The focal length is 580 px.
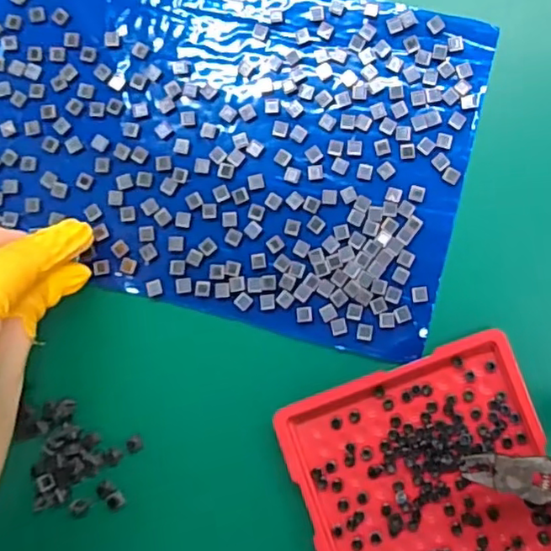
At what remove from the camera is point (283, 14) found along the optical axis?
0.253m

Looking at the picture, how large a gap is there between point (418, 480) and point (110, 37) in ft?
0.762

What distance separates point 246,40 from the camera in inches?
10.16

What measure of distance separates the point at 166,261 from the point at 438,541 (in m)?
0.162

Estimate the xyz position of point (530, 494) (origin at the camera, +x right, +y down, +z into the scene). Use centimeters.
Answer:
(9.3, 7.9, 20.3)

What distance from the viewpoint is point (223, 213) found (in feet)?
0.854

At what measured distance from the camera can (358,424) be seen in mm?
245

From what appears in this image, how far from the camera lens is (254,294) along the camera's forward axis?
0.256 meters

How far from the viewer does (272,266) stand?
25.4 centimetres

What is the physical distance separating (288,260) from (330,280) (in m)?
0.020

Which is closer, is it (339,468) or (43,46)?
(339,468)

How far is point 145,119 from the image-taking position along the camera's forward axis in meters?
0.270

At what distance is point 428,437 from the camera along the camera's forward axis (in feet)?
0.774

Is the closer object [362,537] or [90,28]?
[362,537]

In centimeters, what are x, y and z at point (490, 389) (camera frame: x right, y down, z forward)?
(8.9, 4.6, 23.0)

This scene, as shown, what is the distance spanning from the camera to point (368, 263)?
0.243 metres

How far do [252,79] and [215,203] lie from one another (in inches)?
2.22

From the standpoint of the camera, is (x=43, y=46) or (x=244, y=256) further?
(x=43, y=46)

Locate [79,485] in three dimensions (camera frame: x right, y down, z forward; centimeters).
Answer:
(-7.7, 8.6, 27.7)

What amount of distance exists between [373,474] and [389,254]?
9.0cm

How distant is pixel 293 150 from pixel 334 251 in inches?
1.86
